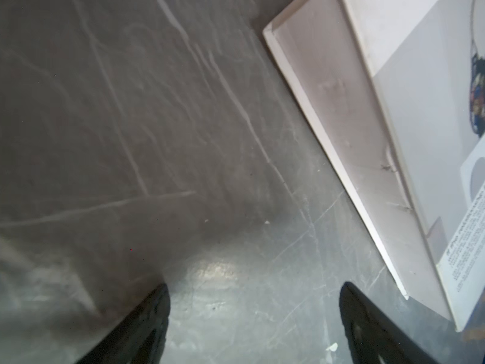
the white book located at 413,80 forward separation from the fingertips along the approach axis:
0.04 meters
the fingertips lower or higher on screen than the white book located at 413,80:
lower
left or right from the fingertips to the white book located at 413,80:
right
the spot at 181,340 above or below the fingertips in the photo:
below
